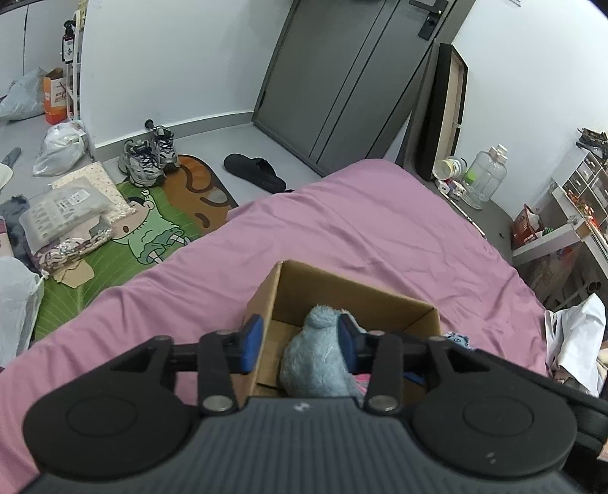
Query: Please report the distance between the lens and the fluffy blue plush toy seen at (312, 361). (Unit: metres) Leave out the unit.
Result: 0.199
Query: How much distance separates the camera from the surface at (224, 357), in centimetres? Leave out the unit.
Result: 8.2
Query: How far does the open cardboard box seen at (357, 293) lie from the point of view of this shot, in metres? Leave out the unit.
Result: 0.233
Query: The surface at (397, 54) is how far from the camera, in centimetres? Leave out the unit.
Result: 88.4
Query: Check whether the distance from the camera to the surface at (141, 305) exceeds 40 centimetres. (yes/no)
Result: no
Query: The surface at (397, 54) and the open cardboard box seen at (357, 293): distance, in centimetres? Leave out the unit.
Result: 111.4
